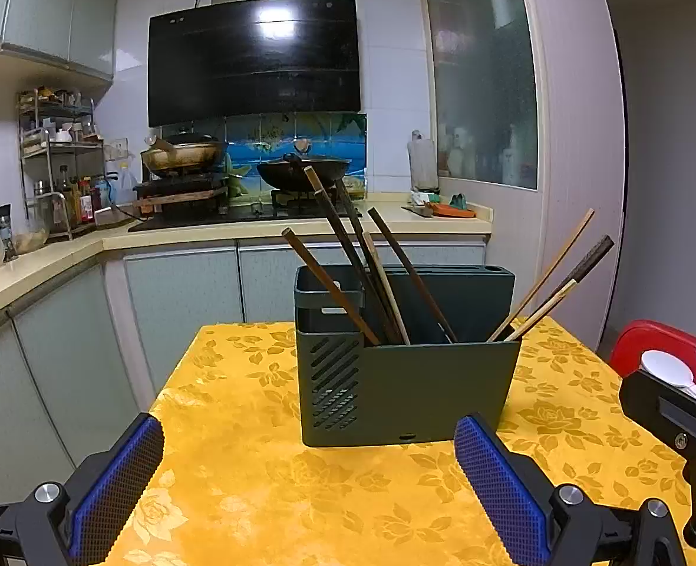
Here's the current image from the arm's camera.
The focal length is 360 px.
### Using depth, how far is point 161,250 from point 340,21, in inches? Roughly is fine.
about 44 inches

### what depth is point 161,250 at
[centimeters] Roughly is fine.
about 96 centimeters

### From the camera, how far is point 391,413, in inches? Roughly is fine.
about 13 inches

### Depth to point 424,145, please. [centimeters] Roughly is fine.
about 141 centimeters

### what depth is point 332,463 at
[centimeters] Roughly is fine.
about 31 centimeters

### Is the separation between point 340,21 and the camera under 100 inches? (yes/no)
yes

